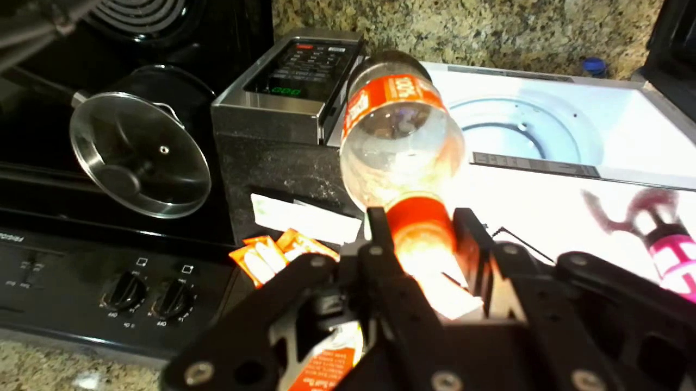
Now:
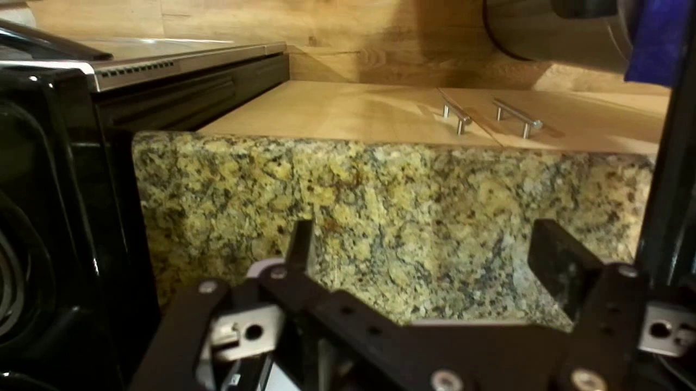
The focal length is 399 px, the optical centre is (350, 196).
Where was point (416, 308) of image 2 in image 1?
[478, 33]
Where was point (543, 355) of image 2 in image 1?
on the gripper
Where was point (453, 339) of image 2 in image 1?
on the gripper
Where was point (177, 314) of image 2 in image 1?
on the gripper
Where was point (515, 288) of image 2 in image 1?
[564, 13]
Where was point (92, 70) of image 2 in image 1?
out of view
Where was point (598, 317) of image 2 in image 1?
on the gripper
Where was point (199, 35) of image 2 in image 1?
out of view
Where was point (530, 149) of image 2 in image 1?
out of view
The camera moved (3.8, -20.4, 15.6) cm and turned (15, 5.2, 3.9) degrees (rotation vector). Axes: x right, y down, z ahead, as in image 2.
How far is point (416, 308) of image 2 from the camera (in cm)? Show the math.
Match in image 1: (478, 33)
Lens distortion: small
Without the rotation = (478, 33) rotated by (-15, -5.2, -3.9) degrees = (425, 141)
Disparity in y = 141 − 308 = -167 px
Pixels from centre = 141 − 196 = -55 px
Depth = (focal length × move down − pixels from centre × move ahead) / disparity = (399 × (-20.4) − (-55) × 15.6) / (-167) = (-8139.6 − (-858)) / (-167) = -7281.6 / (-167) = 43.6 cm
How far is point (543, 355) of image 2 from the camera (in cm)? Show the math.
Match in image 1: it moves with the camera, so can't triangulate
Depth by eye ≈ 8.6 cm
